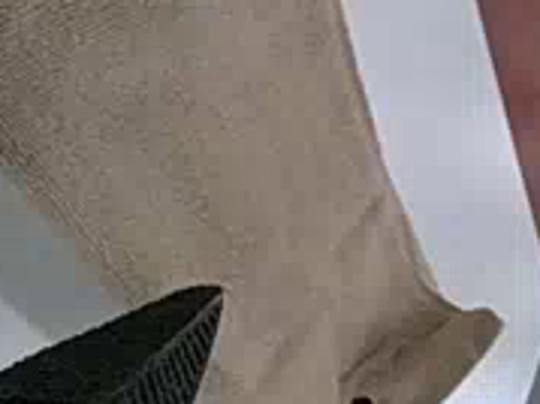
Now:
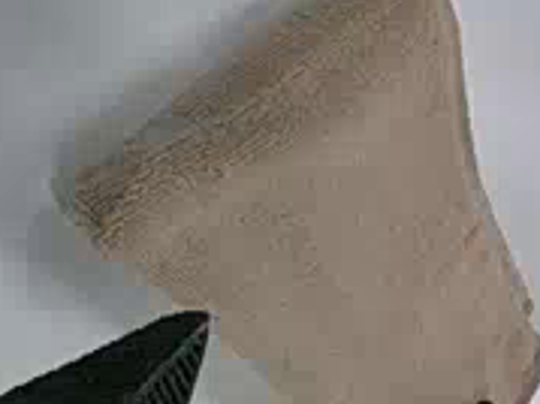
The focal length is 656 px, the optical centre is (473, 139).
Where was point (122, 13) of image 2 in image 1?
out of view
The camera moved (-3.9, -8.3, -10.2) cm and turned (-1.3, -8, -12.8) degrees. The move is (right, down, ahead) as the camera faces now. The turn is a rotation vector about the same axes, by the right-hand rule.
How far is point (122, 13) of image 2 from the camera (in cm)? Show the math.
In image 1: out of view, so can't triangulate
Depth ≈ 22.2 cm
